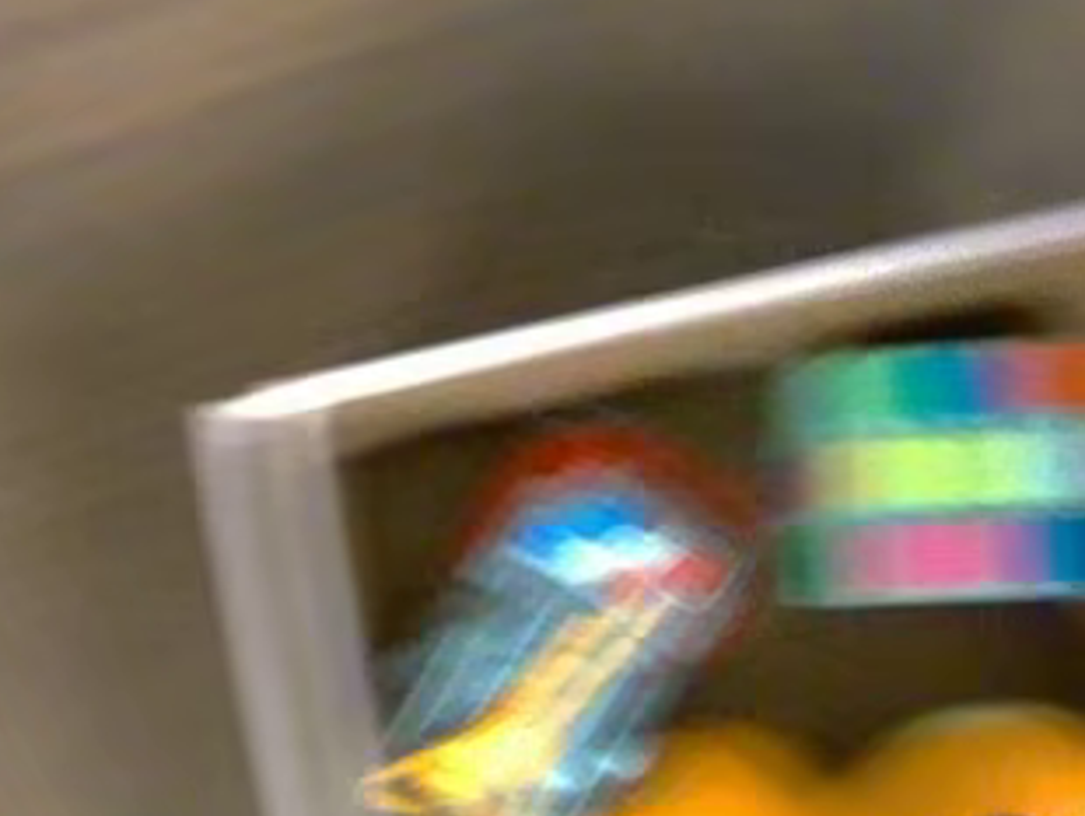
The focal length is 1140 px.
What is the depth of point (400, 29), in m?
0.334
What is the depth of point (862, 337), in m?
0.289
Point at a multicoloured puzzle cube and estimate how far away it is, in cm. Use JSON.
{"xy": [946, 443], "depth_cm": 25.3}
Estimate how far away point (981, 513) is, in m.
0.251
